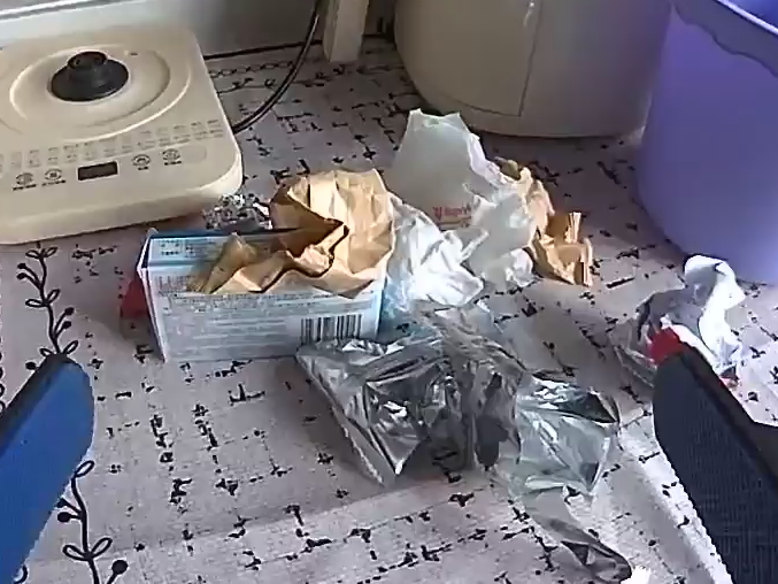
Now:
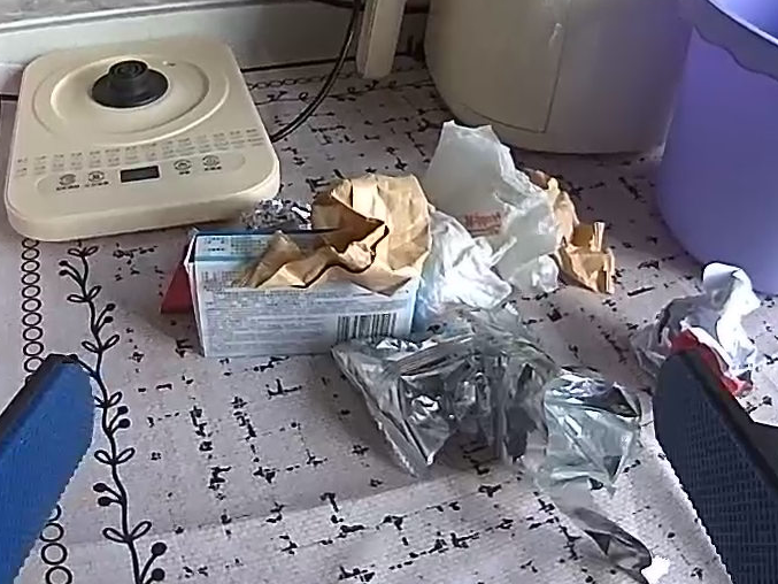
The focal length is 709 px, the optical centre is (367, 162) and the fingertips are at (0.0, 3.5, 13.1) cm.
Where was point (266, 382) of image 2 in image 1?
[228, 388]
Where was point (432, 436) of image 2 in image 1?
[401, 443]
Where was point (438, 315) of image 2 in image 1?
[406, 314]
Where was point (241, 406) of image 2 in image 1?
[203, 414]
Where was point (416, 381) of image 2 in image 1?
[382, 386]
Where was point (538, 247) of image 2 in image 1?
[510, 241]
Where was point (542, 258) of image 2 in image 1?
[515, 251]
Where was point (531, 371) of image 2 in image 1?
[500, 380]
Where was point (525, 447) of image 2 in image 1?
[497, 457]
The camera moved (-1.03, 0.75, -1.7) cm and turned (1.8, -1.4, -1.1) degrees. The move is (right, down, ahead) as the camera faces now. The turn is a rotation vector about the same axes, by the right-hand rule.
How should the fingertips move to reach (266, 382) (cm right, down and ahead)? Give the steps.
Same point in image 1: (228, 388)
Lens distortion: too large to triangulate
Estimated depth: about 33.0 cm
Right of the camera: about -4.9 cm
Down from the camera: about 10.7 cm
From the fingertips = (right, down, depth) - fingertips = (-4.9, 10.7, 33.0) - (0.0, 3.5, 13.1) = (-4.9, 7.2, 19.9) cm
Between the fingers? no
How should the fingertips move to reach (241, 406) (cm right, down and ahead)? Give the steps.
Same point in image 1: (203, 414)
Lens distortion: too large to triangulate
Estimated depth: about 31.6 cm
Right of the camera: about -5.9 cm
Down from the camera: about 11.5 cm
From the fingertips = (right, down, depth) - fingertips = (-5.9, 11.5, 31.6) - (0.0, 3.5, 13.1) = (-5.9, 8.0, 18.5) cm
Between the fingers? no
